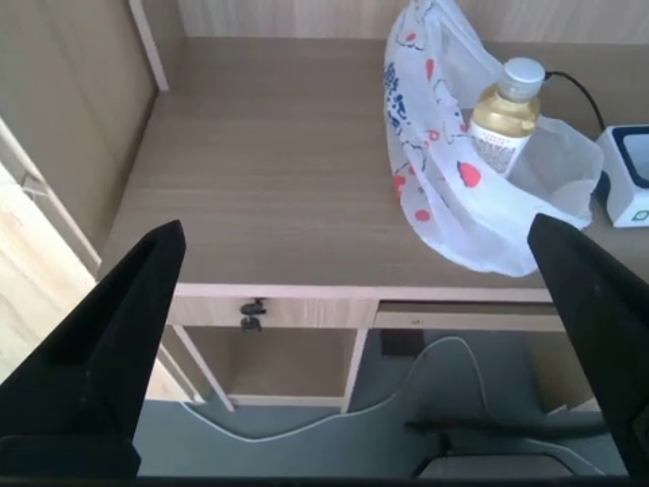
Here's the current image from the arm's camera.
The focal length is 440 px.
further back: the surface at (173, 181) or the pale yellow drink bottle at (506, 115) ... the surface at (173, 181)
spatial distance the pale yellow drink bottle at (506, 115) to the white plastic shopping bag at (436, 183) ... 0.087 m
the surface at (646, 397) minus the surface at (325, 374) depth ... -0.848 m
